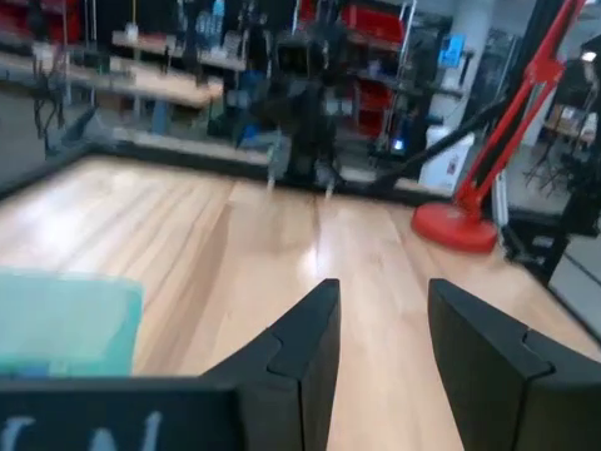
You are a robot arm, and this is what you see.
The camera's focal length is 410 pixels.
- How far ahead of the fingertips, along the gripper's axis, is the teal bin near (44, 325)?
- Approx. 15.6 centimeters
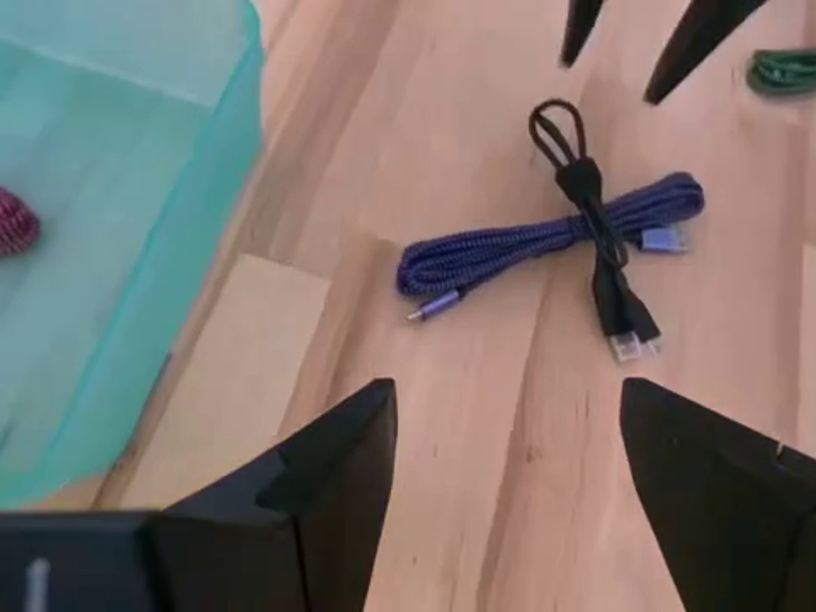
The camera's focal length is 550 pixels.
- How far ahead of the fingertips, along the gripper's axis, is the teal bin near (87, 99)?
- Approx. 16.7 centimeters
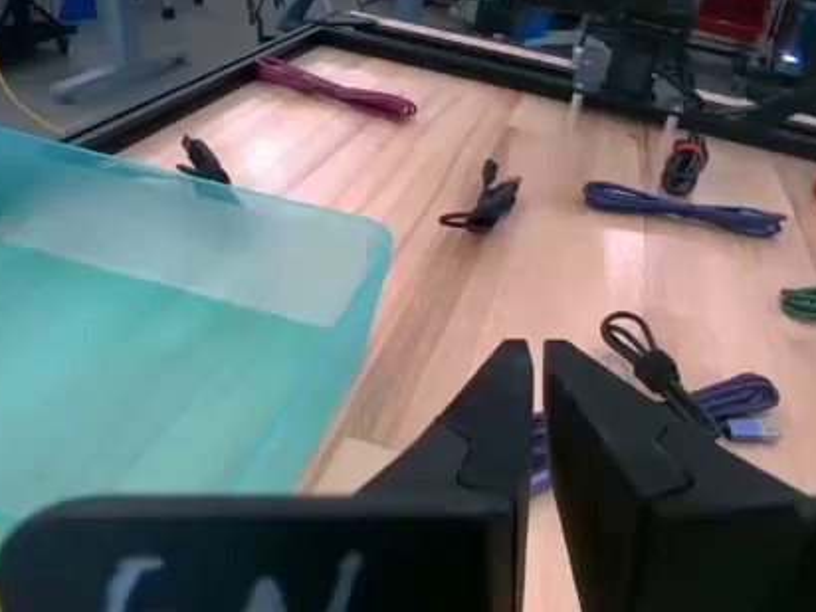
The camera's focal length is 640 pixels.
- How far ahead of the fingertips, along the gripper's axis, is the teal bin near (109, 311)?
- Approx. 20.0 centimeters
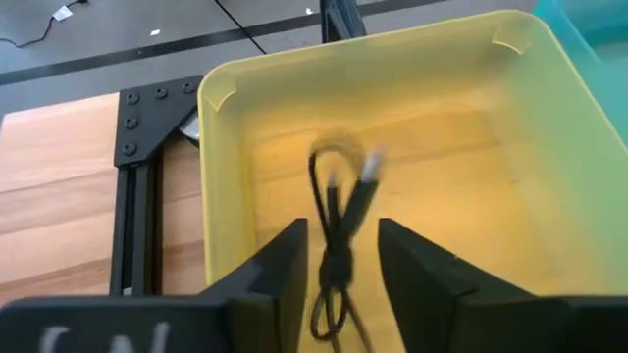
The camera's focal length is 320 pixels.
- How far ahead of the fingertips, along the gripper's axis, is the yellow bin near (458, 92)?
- Approx. 12.9 centimeters
